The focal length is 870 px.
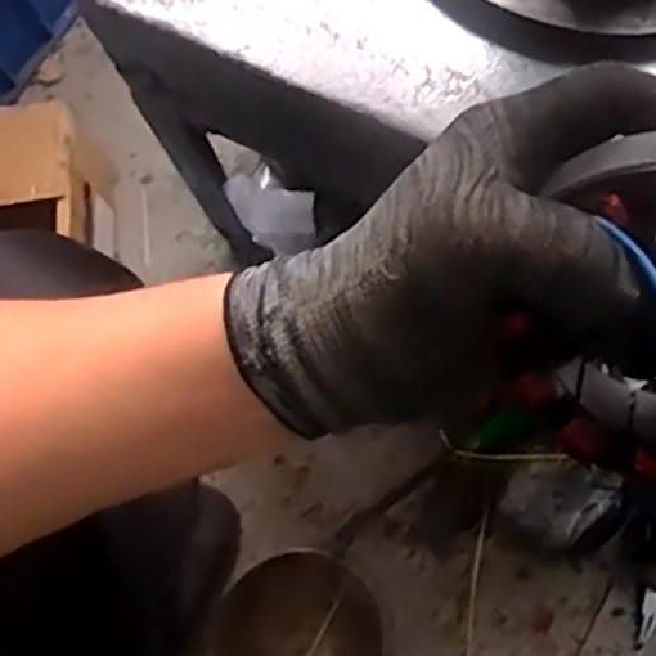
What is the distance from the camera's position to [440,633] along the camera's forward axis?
31.29 inches

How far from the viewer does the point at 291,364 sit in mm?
276

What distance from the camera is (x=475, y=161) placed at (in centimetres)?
25.8

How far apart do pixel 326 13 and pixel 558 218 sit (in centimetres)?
26.2

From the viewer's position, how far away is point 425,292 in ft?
0.813

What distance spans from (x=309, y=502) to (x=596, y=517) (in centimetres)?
25.7

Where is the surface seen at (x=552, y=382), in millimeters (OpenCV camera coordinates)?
(76, 18, 291)

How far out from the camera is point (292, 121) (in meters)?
0.563

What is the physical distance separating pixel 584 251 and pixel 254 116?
1.198ft

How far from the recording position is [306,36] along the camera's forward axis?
0.445 metres

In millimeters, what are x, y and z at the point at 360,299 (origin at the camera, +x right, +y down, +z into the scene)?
(10, -9, 256)

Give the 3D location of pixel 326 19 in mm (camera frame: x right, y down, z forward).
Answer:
(0, -163, 446)

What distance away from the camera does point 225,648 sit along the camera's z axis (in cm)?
80.7

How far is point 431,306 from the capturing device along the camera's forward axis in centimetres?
25.1

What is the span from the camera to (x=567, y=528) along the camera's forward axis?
0.763m
